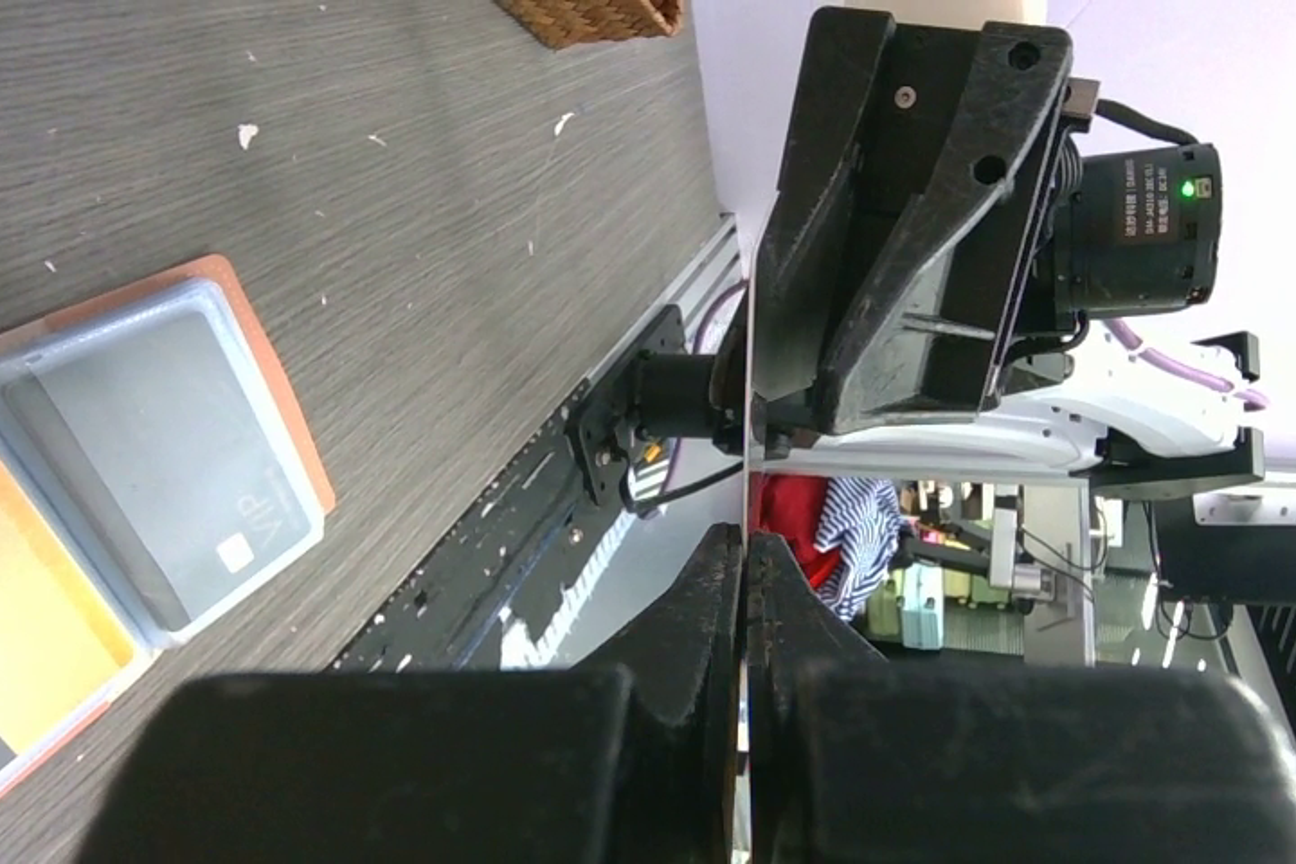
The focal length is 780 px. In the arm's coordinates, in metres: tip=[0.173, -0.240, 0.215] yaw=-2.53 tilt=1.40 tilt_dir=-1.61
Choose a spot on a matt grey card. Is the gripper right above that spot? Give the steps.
Matt grey card: pixel (161, 477)
Going straight down, the gripper lands at: (29, 512)
Error right in the picture ≈ 0.028 m
Error up in the picture ≈ 0.008 m
Picture right, in the arm's axes = (cos(yaw), sin(yaw)) = (cos(-2.53), sin(-2.53)) = (-0.819, -0.574)
Picture up, in the arm's axes = (-sin(yaw), cos(yaw)) = (0.574, -0.819)
Move = error right × picture right + error up × picture up = 0.028 × (-0.819, -0.574) + 0.008 × (0.574, -0.819) = (-0.018, -0.023) m
Target = tip + move = (0.173, -0.240) + (-0.018, -0.023) = (0.155, -0.263) m
Distance to move = √((-0.018)² + (-0.023)²) = 0.029 m
Lined up (within 0.02 m)? 0.029 ≥ 0.02, so no
